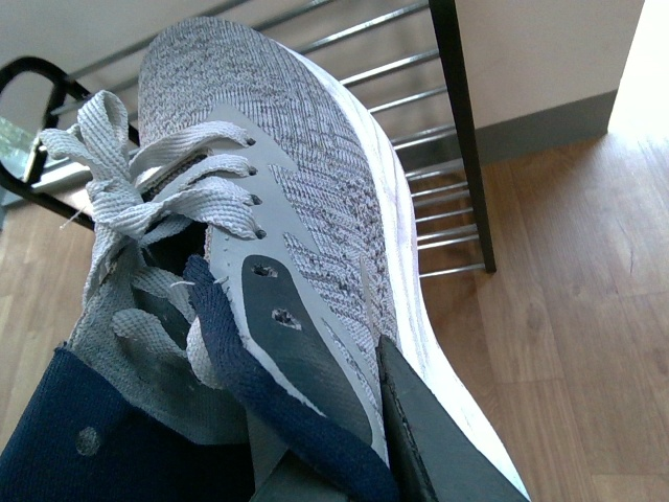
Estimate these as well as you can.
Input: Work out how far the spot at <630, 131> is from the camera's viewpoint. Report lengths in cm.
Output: 68.3 cm
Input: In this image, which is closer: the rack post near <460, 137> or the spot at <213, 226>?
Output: the spot at <213, 226>
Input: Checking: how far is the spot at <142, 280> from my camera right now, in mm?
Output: 101 mm
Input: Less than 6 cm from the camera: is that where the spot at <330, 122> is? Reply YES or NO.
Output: NO
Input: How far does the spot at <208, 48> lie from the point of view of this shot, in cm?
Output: 15.1 cm
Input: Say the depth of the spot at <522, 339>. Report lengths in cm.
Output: 62.4 cm
